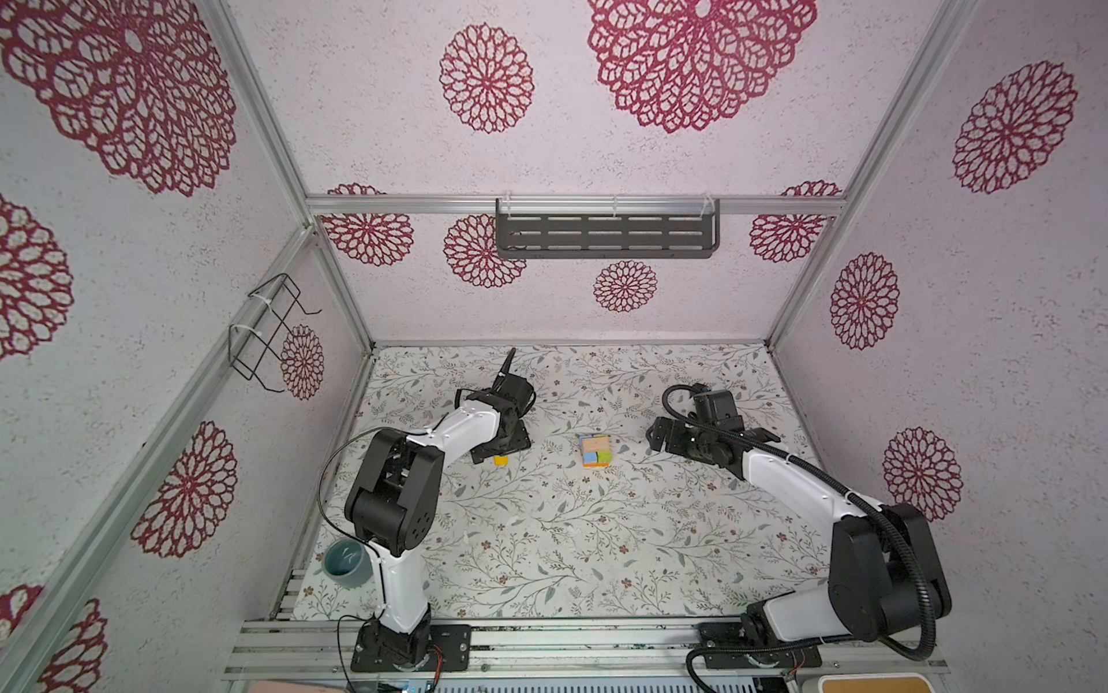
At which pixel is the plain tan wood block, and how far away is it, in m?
(599, 444), 0.969 m
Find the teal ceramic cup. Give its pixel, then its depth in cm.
(345, 561), 83.9 cm
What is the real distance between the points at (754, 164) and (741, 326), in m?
0.471
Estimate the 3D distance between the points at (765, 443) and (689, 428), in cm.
19.6
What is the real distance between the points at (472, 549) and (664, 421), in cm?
46.4
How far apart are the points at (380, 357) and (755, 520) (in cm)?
103.2
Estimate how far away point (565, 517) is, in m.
0.914
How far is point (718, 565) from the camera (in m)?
0.850
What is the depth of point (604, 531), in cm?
89.4
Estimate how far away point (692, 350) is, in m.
1.230
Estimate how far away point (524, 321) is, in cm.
124.0
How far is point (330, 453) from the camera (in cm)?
106.8
